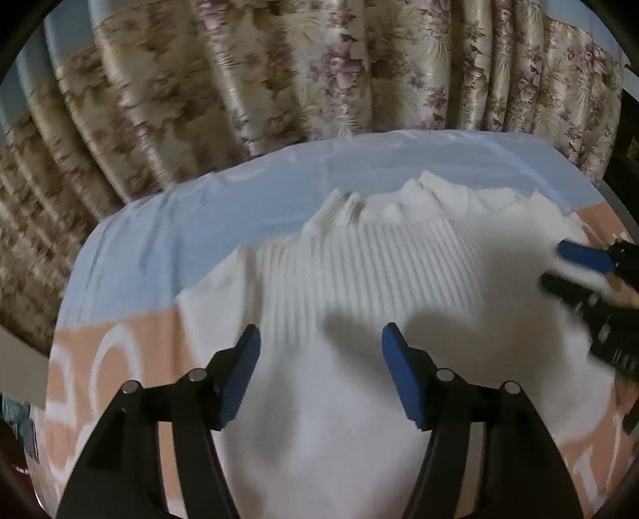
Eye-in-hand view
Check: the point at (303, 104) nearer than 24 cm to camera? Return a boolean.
False

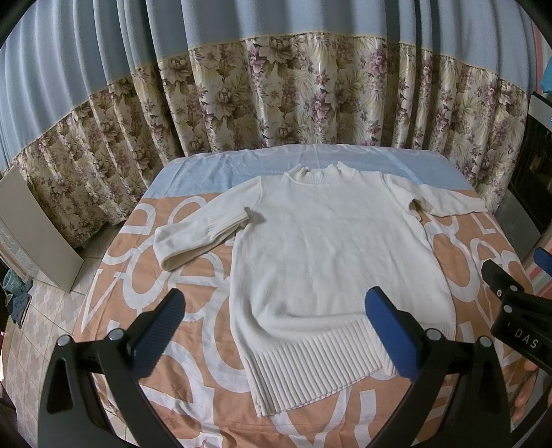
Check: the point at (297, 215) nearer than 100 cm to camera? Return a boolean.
True

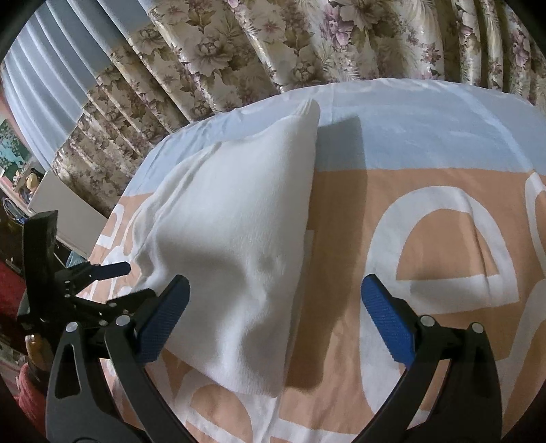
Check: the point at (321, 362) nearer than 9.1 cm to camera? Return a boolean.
False

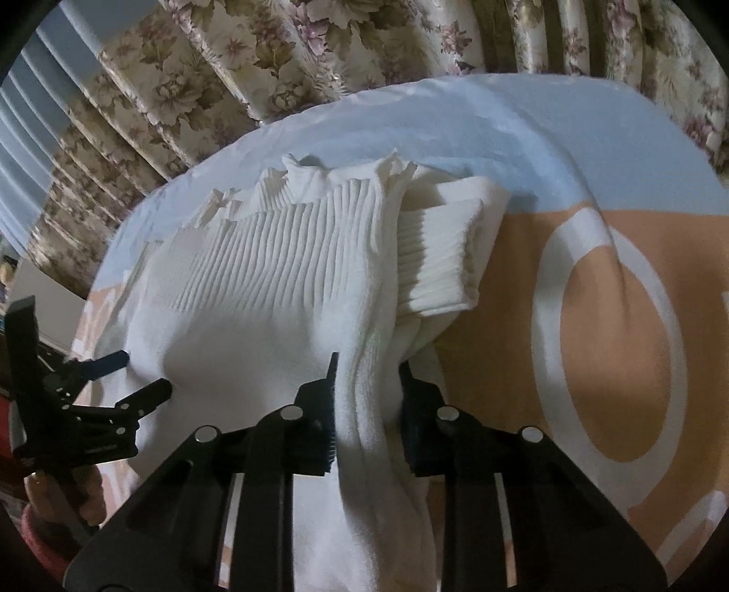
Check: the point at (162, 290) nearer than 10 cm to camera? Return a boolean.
False

